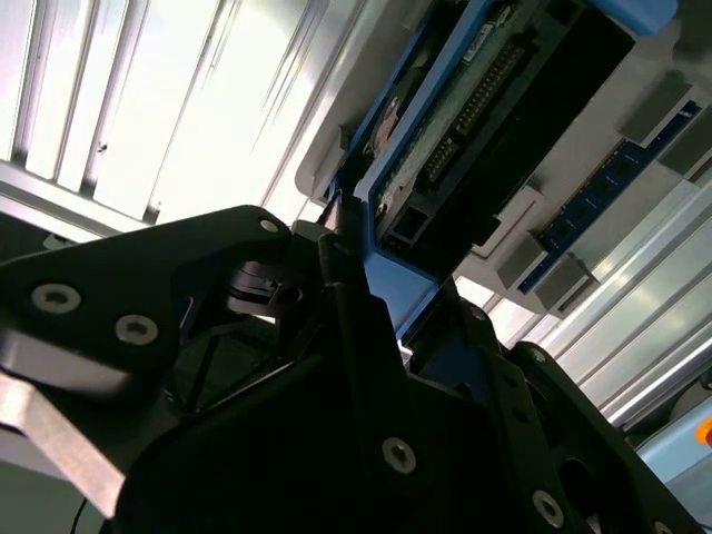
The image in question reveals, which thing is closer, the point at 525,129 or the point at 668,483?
the point at 525,129

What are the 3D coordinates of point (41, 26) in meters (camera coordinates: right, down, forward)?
(-0.163, -0.124, 0.227)

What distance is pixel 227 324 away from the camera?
107mm

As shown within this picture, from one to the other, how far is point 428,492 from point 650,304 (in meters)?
0.342

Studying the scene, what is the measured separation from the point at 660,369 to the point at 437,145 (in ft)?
1.199

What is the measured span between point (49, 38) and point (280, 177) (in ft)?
0.458

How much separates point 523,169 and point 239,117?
7.46 inches

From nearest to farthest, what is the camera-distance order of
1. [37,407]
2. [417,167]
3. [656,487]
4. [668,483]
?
1. [37,407]
2. [656,487]
3. [417,167]
4. [668,483]

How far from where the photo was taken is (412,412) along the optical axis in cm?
7.4

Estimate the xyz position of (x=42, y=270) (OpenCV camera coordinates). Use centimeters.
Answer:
(-5.0, 0.1, 7.0)

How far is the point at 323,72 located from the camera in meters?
0.242

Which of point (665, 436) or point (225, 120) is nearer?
point (225, 120)

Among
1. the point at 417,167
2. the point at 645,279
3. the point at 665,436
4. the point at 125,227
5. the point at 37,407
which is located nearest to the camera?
the point at 37,407

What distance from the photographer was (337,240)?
0.402 feet

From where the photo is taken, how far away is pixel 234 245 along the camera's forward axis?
0.098 metres

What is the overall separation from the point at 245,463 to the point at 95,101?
0.842ft

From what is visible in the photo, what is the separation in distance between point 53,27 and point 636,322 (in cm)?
42.8

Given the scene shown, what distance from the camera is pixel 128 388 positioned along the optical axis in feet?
0.210

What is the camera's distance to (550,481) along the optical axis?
75mm

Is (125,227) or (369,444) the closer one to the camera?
(369,444)

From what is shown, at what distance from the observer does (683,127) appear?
8.91 inches

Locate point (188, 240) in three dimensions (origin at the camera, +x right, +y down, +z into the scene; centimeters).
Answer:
(-3.5, -0.5, 9.3)

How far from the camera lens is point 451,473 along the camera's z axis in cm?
7.4
